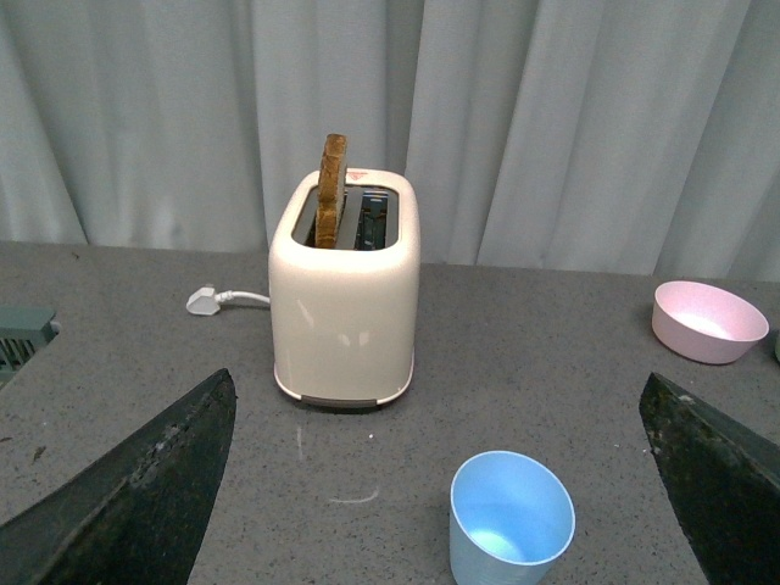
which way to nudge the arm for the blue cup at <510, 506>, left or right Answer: Pretty sure it's right.
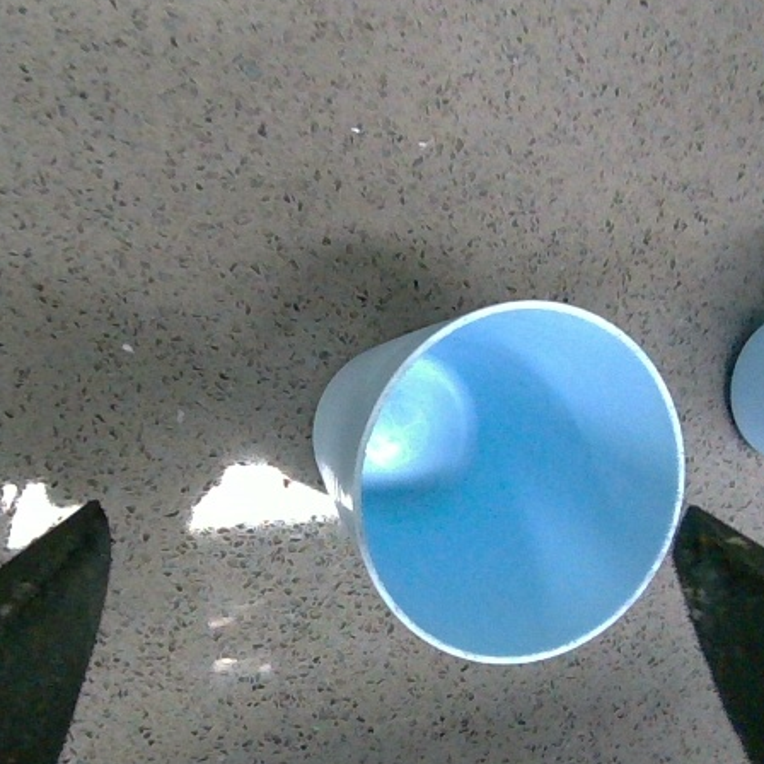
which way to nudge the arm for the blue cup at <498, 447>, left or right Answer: Pretty sure it's right.
